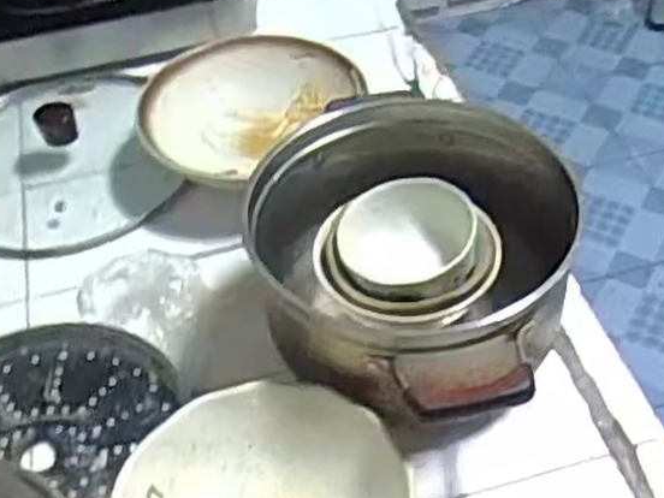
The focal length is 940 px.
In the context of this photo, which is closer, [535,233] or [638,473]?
[638,473]

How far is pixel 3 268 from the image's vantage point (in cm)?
85.0

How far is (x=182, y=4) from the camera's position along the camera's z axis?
3.347 feet

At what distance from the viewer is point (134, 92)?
1.031m

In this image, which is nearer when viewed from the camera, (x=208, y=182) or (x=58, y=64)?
(x=208, y=182)

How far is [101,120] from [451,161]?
42.7 centimetres

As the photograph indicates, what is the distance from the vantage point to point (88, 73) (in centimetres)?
102.9

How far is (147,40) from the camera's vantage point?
1.067 m

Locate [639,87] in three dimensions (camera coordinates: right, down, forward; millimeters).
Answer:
(695, -366, 2070)

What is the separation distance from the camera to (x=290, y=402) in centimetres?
63.7

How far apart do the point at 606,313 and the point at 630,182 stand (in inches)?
14.88

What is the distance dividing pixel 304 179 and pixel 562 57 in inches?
59.91

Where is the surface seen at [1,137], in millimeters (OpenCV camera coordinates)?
(-318, -108, 936)

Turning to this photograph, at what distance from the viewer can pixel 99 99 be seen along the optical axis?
1.030m

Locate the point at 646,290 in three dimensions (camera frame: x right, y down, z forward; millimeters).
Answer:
(570, 75, 1658)

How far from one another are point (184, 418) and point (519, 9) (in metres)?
1.914

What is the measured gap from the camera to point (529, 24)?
2270 mm

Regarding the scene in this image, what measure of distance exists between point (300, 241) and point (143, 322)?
14.5cm

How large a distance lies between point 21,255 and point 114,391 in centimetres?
18.3

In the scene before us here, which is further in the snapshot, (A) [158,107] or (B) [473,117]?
(A) [158,107]

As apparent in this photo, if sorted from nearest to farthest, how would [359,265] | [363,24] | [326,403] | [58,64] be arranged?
[326,403]
[359,265]
[58,64]
[363,24]

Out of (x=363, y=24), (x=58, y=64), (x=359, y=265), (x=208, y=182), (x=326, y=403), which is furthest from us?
(x=363, y=24)

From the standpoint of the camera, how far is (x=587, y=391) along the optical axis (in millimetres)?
706
